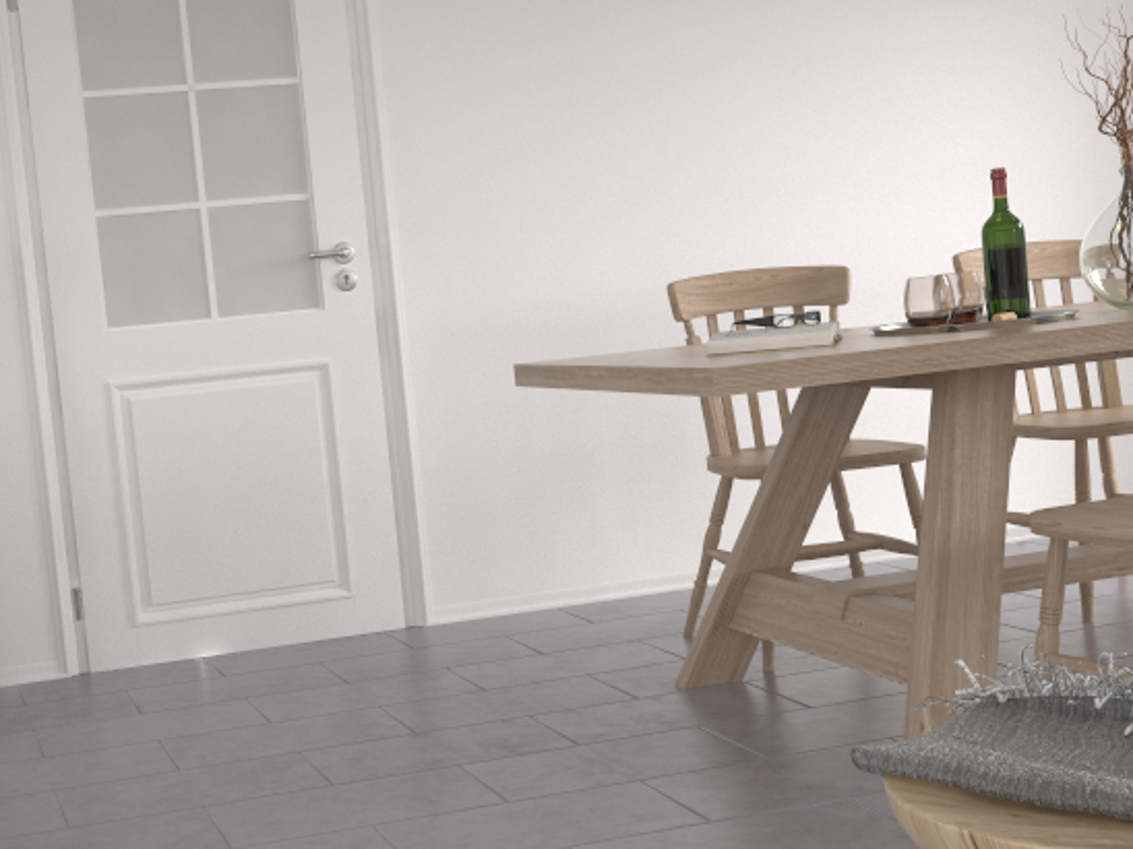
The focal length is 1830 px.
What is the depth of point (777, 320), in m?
3.508
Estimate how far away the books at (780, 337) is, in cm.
352.5
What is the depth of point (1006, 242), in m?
3.564
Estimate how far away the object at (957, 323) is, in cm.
360.8
